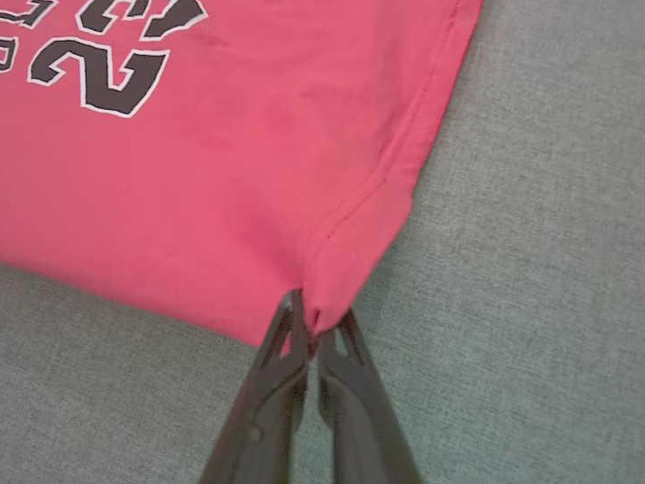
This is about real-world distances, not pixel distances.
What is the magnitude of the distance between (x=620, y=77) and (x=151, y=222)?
0.227m

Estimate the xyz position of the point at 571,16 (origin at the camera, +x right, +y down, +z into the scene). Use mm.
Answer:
(128, -117, 233)

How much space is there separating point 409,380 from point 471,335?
0.098 feet

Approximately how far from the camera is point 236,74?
8.56 inches

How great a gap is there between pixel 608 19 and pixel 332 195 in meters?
0.181

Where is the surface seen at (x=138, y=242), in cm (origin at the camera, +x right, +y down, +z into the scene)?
(-7.6, 0.0, 17.8)

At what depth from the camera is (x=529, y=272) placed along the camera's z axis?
0.177 metres

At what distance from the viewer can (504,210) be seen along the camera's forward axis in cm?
18.7

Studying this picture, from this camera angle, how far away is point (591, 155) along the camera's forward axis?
0.196 m

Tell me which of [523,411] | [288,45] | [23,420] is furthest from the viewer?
[288,45]

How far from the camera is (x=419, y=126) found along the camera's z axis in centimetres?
20.0

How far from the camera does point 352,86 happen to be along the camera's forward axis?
0.680 ft

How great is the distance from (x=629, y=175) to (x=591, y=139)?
2.2cm

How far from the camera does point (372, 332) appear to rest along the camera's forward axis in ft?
0.572

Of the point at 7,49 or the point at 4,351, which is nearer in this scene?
the point at 4,351

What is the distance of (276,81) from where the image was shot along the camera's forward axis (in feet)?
0.696

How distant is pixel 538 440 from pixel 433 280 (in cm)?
6.9

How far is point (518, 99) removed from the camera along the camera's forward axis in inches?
8.27

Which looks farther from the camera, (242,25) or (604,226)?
(242,25)

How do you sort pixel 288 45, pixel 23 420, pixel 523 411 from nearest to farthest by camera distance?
pixel 523 411
pixel 23 420
pixel 288 45

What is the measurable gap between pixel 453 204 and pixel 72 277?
16.3cm

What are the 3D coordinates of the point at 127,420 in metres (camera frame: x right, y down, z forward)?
(-0.081, 0.075, 0.175)

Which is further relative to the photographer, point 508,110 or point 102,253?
point 508,110
